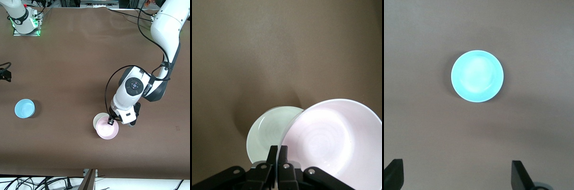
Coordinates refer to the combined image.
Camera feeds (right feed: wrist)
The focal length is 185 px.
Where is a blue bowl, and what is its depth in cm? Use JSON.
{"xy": [476, 75], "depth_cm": 46.1}
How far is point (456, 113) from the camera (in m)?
0.488
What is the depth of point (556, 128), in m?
0.490
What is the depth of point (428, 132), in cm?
50.1
